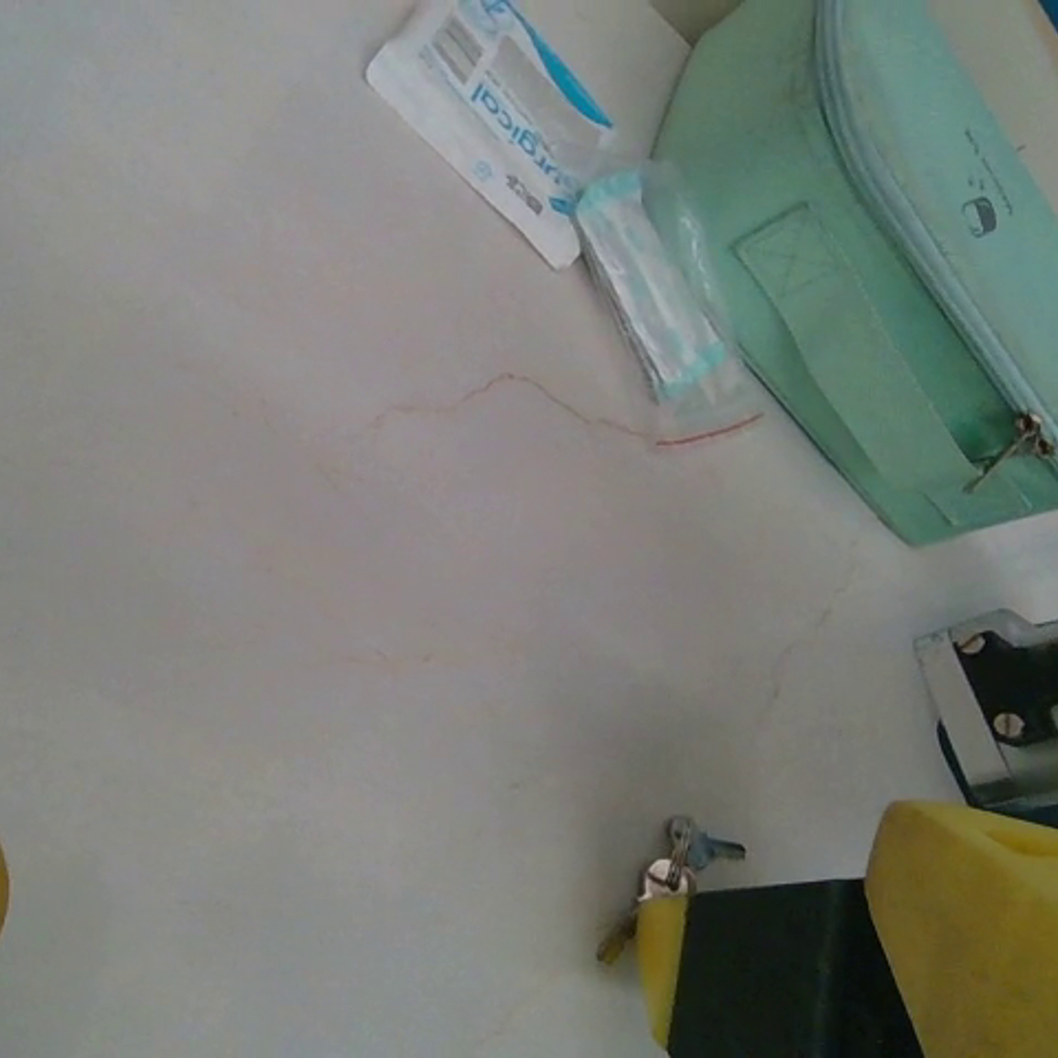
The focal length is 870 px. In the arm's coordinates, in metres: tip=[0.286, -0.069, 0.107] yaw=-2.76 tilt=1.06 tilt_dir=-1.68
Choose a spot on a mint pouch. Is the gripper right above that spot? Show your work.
Mint pouch: at (882, 287)
Where the gripper would land: (108, 882)
Offset right in the picture ≈ 0.248 m
Offset up in the picture ≈ 0.217 m
Picture right, in the arm's axes = (cos(yaw), sin(yaw)) = (cos(-2.76), sin(-2.76)) = (-0.928, -0.372)
Picture up, in the arm's axes = (-sin(yaw), cos(yaw)) = (0.372, -0.928)
Move = offset right × picture right + offset up × picture up = 0.248 × (-0.928, -0.372) + 0.217 × (0.372, -0.928) = (-0.149, -0.294) m
Target = tip + move = (0.286, -0.069) + (-0.149, -0.294) = (0.137, -0.363) m
Length of the move = √((-0.149)² + (-0.294)²) = 0.330 m
Lined up (within 0.02 m)? 0.330 ≥ 0.02, so no
